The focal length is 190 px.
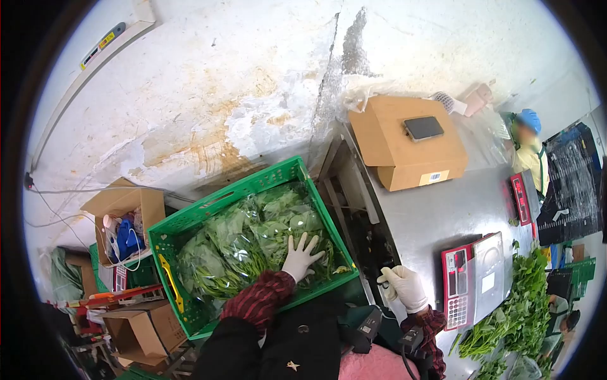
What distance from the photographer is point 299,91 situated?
474 millimetres

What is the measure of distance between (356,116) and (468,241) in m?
0.641

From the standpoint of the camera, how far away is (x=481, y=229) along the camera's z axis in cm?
61.0

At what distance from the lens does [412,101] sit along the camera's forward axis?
0.560 m

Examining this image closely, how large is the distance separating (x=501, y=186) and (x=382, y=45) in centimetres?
93.4

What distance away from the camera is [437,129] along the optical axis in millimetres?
528

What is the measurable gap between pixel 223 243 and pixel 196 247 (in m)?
0.120

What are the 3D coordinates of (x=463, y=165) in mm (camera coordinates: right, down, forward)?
(535, -131, 579)

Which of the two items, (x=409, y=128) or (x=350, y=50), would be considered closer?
(x=350, y=50)

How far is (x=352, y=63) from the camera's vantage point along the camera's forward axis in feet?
1.350

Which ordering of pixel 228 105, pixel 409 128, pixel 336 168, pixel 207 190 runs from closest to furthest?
pixel 228 105 → pixel 409 128 → pixel 207 190 → pixel 336 168

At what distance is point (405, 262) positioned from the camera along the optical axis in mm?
535

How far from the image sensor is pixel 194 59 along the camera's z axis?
9.62 inches

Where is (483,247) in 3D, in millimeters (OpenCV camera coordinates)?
(547, 159, 466)

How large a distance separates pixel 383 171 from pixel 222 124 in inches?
19.26

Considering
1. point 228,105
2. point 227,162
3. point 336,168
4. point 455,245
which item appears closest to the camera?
point 228,105

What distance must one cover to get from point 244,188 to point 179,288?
45.3 cm

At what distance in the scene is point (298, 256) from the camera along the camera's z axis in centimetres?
57.6

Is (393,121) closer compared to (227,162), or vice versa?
(393,121)

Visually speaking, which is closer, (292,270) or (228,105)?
(228,105)

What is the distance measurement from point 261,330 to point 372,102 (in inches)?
26.90

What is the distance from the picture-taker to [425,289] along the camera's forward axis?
1.802ft

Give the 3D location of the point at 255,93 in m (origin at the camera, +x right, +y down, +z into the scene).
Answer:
(-0.167, -0.272, 0.420)
